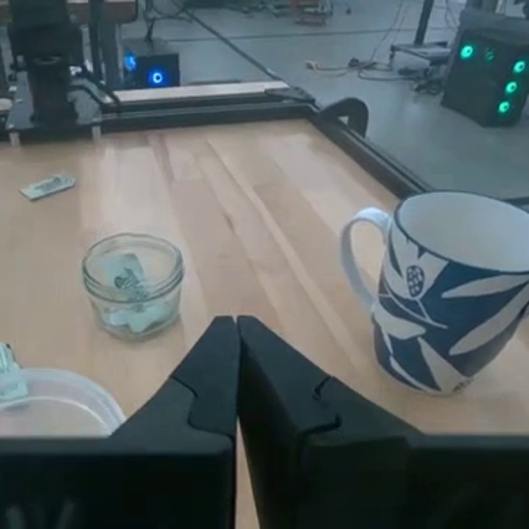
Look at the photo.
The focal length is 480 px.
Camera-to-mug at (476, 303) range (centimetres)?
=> 24.9cm
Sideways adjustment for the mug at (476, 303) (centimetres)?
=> right by 13.6cm
